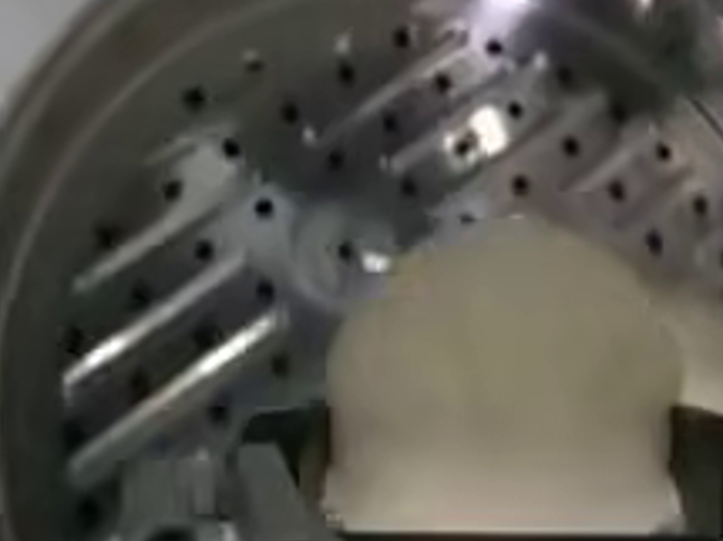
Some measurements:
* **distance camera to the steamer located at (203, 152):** 376 mm
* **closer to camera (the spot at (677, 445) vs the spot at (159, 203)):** The spot at (677, 445)
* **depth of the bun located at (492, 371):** 223 mm
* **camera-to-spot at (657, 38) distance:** 374 mm
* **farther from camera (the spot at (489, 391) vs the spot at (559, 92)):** The spot at (559, 92)
